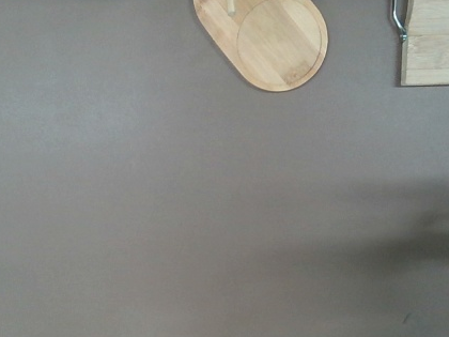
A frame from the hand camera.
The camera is 636 millimetres above the work surface.
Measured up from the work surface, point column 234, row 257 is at 0 millimetres.
